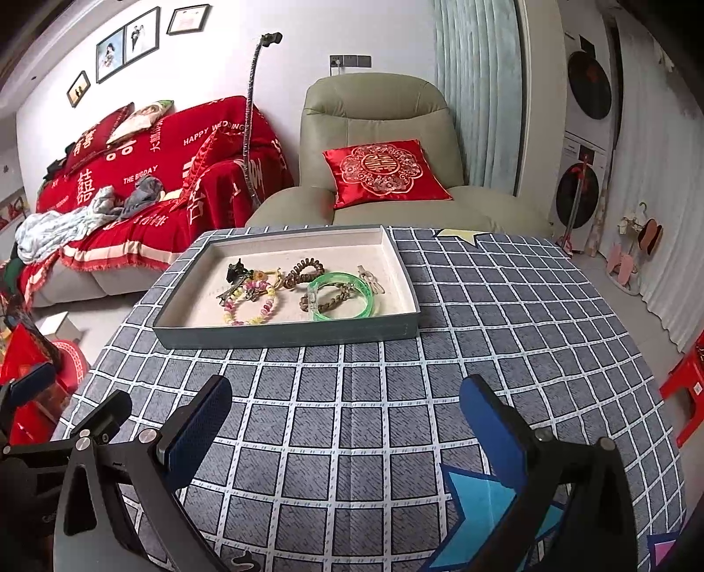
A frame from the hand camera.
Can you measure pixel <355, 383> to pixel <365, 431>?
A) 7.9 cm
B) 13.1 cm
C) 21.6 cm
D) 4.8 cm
D) 4.8 cm
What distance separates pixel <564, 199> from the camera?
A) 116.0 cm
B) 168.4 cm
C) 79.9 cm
A) 116.0 cm
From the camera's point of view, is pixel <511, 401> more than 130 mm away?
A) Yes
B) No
A) Yes
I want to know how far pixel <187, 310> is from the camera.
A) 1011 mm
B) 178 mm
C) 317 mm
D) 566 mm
C) 317 mm
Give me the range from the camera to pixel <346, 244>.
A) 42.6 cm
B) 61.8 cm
A) 42.6 cm
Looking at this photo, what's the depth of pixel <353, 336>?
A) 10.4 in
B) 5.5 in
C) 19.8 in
A) 10.4 in
